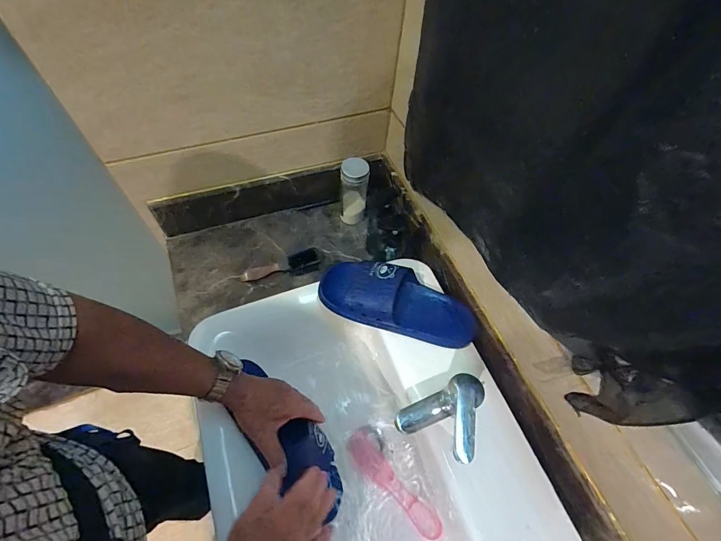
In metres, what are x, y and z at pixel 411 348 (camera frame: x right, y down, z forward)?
(0.089, 0.136, 0.638)

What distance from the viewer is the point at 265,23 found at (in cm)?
54.5

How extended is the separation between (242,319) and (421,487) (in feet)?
1.32

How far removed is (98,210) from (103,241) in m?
0.06

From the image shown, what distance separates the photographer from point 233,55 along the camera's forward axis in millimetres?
563

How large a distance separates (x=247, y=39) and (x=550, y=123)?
456mm

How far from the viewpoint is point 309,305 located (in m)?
0.65

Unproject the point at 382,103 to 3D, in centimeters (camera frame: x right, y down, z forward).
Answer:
(4.3, -32.7, 71.5)

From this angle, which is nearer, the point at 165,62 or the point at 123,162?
the point at 165,62

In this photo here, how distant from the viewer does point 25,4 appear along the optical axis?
0.43 meters

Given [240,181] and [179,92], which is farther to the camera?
[240,181]

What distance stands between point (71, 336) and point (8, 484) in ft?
0.43

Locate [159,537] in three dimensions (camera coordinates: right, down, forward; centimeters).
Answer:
(-60.7, 80.6, 110.4)

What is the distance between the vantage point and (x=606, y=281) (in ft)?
1.04

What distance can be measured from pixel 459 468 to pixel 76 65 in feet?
2.68

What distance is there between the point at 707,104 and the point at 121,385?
1.816ft

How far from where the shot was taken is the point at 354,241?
2.663 ft

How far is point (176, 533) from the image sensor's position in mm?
1123

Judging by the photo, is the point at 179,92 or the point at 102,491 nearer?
the point at 102,491

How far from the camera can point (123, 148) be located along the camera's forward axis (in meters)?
0.62

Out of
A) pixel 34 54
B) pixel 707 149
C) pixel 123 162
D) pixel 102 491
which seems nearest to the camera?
pixel 707 149

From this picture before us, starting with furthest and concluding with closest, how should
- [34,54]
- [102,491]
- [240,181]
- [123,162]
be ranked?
1. [240,181]
2. [123,162]
3. [34,54]
4. [102,491]

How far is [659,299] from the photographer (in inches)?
11.35
